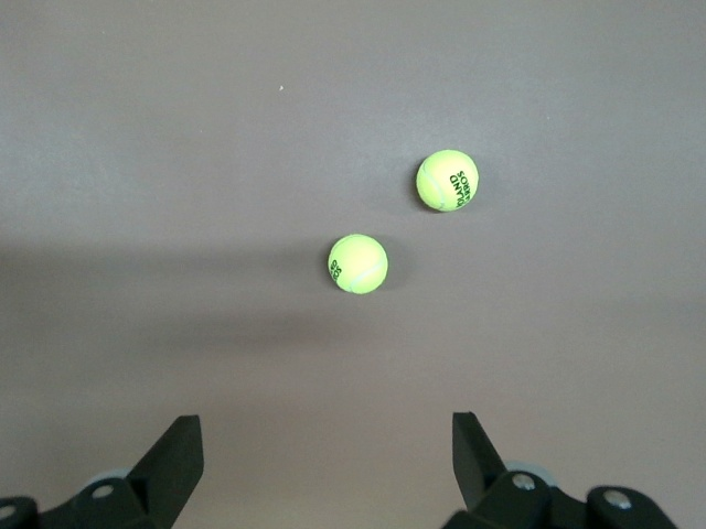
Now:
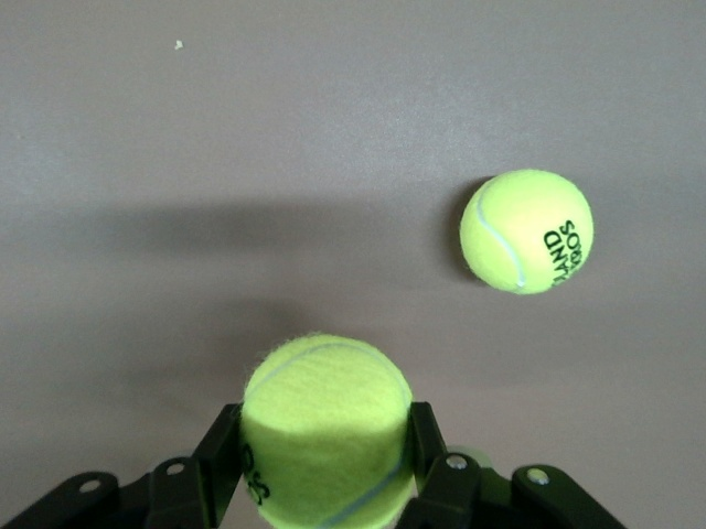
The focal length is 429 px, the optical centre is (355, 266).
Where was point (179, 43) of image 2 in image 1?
[282, 88]
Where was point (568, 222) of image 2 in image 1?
[461, 171]
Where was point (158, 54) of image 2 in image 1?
[271, 93]
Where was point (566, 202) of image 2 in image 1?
[461, 163]
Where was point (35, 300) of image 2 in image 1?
[201, 215]
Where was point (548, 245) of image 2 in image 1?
[452, 181]
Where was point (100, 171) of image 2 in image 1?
[239, 149]
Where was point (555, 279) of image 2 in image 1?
[458, 200]
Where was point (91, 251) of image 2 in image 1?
[231, 190]
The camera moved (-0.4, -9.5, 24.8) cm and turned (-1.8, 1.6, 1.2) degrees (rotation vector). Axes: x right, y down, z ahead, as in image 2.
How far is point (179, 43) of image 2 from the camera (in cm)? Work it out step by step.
In image 1: (282, 88)
Lens distortion: small
With the camera's turn undone = (282, 88) rotated by (1.8, -1.6, -1.2) degrees = (265, 73)
Disparity in x = 265 - 179 = 86 px
Pixels from centre = 265 - 355 = -90 px
Depth = (focal length * move right - pixels from centre * move ahead) / disparity = (429 * (-0.4) - (-90) * 24.8) / 86 = (-171.6 - (-2232)) / 86 = 2060.4 / 86 = 24.0 cm
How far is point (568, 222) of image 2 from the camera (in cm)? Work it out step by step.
In image 1: (461, 171)
Lens distortion: small
With the camera's turn undone = (461, 171) rotated by (1.8, -1.6, -1.2) degrees = (447, 155)
Disparity in x = 447 - 568 = -121 px
Pixels from centre = 447 - 355 = 92 px
Depth = (focal length * move right - pixels from centre * move ahead) / disparity = (429 * (-0.4) - 92 * 24.8) / (-121) = (-171.6 - 2281.6) / (-121) = -2453.2 / (-121) = 20.3 cm
